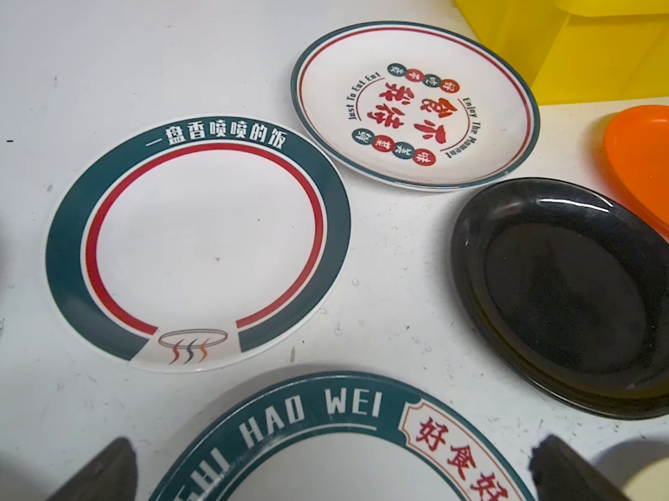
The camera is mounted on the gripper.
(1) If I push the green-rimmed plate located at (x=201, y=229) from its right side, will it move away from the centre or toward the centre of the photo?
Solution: away from the centre
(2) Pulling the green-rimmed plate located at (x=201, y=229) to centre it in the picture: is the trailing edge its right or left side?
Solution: left
